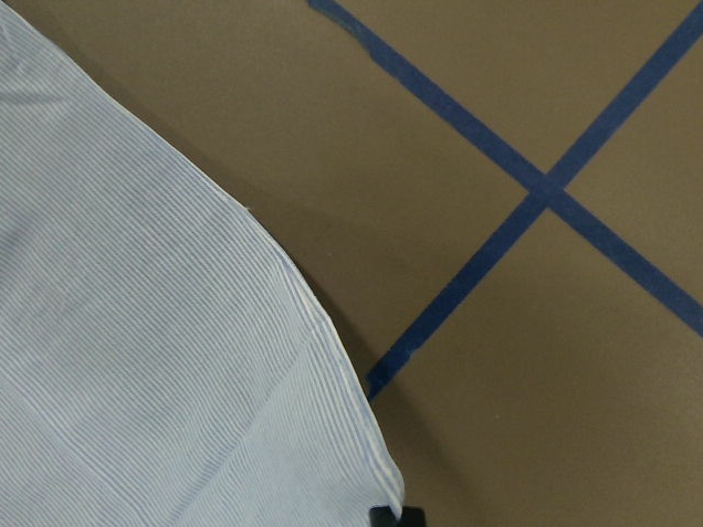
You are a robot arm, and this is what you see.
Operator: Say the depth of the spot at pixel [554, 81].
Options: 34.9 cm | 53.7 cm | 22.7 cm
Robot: 22.7 cm
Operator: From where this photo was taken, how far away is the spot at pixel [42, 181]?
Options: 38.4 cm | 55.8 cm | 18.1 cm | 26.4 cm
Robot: 26.4 cm
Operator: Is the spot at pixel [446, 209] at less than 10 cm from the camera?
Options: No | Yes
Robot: No
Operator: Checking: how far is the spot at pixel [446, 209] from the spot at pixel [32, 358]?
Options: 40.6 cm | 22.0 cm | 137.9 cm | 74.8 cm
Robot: 22.0 cm
